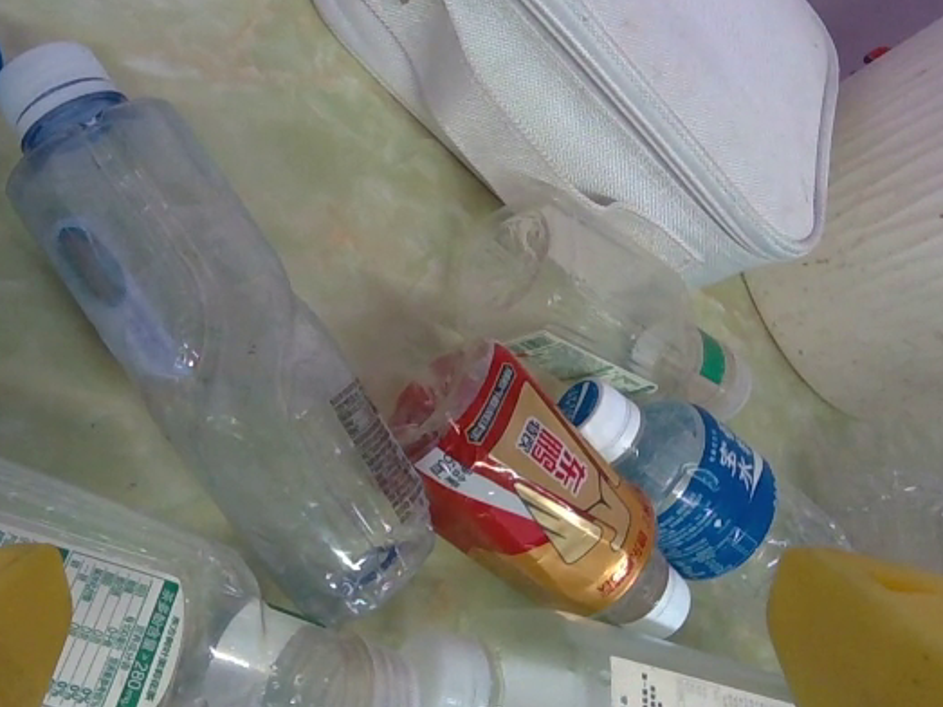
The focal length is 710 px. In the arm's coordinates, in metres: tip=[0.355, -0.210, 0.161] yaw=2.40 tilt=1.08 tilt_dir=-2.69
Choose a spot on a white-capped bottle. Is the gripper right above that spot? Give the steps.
White-capped bottle: at (150, 237)
Spot straight below the gripper: (198, 583)
Gap right in the picture ≈ -0.024 m
Gap up in the picture ≈ 0.087 m
Picture right, in the arm's axes = (cos(yaw), sin(yaw)) = (cos(2.40), sin(2.40)) = (-0.737, 0.675)
Picture up, in the arm's axes = (-sin(yaw), cos(yaw)) = (-0.675, -0.737)
Move = gap right × picture right + gap up × picture up = -0.024 × (-0.737, 0.675) + 0.087 × (-0.675, -0.737) = (-0.041, -0.080) m
Target = tip + move = (0.355, -0.210) + (-0.041, -0.080) = (0.314, -0.290) m
Distance to move = √((-0.041)² + (-0.080)²) = 0.090 m
Lined up (within 0.02 m)? 0.090 ≥ 0.02, so no
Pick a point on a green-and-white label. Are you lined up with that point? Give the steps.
Green-and-white label: at (567, 361)
Spot straight below the gripper: (198, 583)
Gap right in the picture ≈ 0.140 m
Gap up in the picture ≈ 0.093 m
Picture right, in the arm's axes = (cos(yaw), sin(yaw)) = (cos(2.40), sin(2.40)) = (-0.737, 0.675)
Picture up, in the arm's axes = (-sin(yaw), cos(yaw)) = (-0.675, -0.737)
Move = gap right × picture right + gap up × picture up = 0.140 × (-0.737, 0.675) + 0.093 × (-0.675, -0.737) = (-0.166, 0.026) m
Target = tip + move = (0.355, -0.210) + (-0.166, 0.026) = (0.189, -0.184) m
Distance to move = √((-0.166)² + 0.026²) = 0.168 m
Lined up (within 0.02 m)? 0.168 ≥ 0.02, so no
